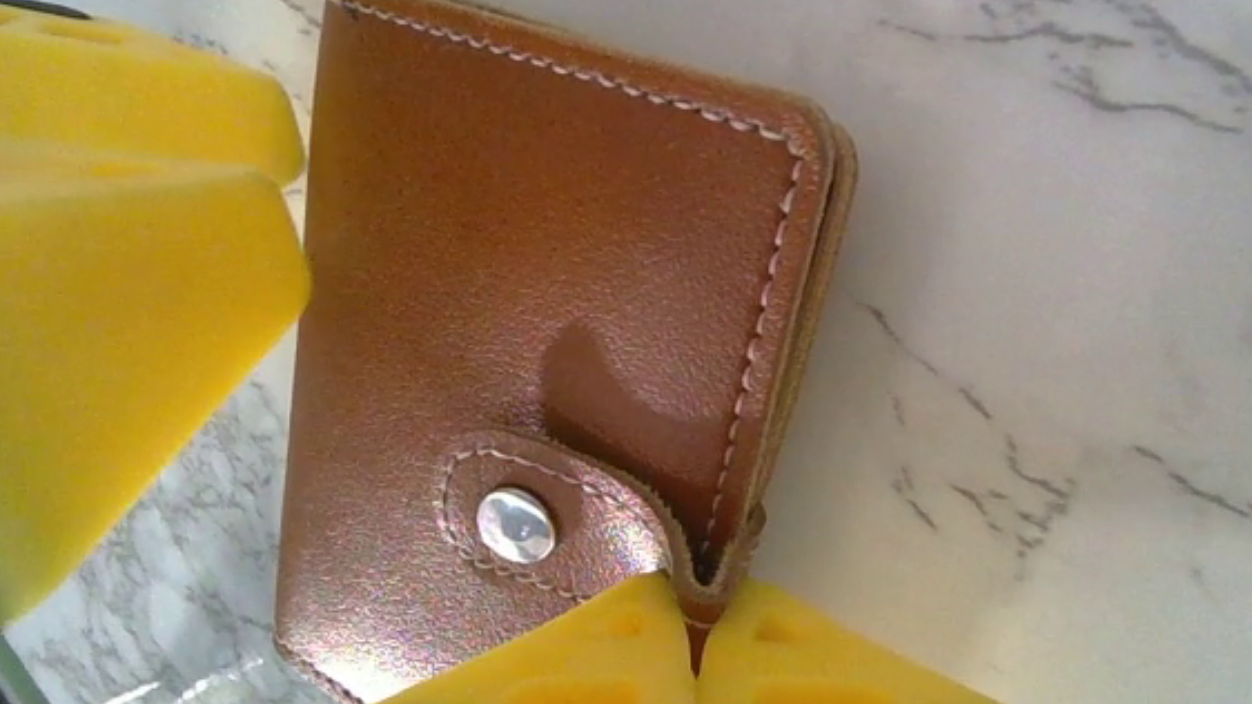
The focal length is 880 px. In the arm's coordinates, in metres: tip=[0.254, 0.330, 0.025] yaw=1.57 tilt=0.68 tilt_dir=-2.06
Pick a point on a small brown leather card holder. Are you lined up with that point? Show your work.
Small brown leather card holder: at (573, 241)
Going straight down, the gripper lands at: (761, 587)
Offset right in the picture ≈ -0.010 m
Offset up in the picture ≈ 0.042 m
Picture right, in the arm's axes = (cos(yaw), sin(yaw)) = (cos(1.57), sin(1.57)) = (0.001, 1.000)
Picture up, in the arm's axes = (-sin(yaw), cos(yaw)) = (-1.000, 0.001)
Move = offset right × picture right + offset up × picture up = -0.010 × (0.001, 1.000) + 0.042 × (-1.000, 0.001) = (-0.042, -0.010) m
New position = tip + move = (0.254, 0.330) + (-0.042, -0.010) = (0.212, 0.320) m
Distance to move = √((-0.042)² + (-0.010)²) = 0.043 m
Lined up (within 0.02 m)? 0.043 ≥ 0.02, so no
